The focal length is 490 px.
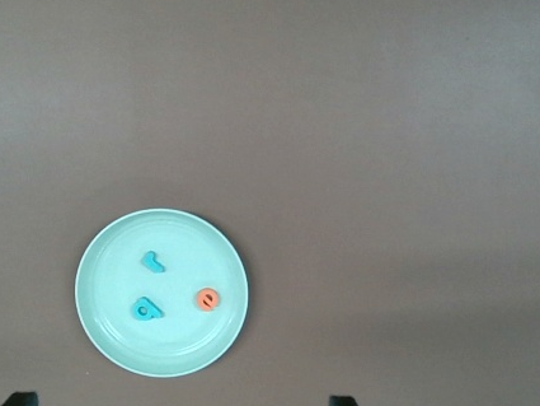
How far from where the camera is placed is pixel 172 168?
1.844 ft

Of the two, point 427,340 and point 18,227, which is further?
point 427,340

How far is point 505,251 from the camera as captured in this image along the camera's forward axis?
0.598 metres

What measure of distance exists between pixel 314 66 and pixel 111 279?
1.106ft

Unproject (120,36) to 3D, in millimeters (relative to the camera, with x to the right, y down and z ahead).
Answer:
(-169, -187, 545)

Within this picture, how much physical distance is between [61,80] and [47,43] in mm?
43

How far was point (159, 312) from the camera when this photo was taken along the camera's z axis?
56.5 cm

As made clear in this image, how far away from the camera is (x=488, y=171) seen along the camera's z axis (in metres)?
0.589

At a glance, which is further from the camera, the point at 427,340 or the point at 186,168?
the point at 427,340

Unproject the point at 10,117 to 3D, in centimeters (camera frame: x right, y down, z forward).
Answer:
(-29.9, -9.9, 54.3)

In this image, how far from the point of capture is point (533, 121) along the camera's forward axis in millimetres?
588

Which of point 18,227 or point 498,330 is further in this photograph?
point 498,330

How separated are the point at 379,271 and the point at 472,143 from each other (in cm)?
17.9

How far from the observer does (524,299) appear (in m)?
0.605

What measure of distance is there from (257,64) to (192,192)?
0.162 m

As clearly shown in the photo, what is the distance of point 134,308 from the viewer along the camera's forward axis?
565mm

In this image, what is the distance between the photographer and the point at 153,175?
22.08 inches

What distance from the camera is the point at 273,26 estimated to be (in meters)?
0.557

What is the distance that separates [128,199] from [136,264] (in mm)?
77

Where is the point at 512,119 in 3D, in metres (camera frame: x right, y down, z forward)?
(0.271, -0.093, 0.586)

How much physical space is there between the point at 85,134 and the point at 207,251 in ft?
0.639
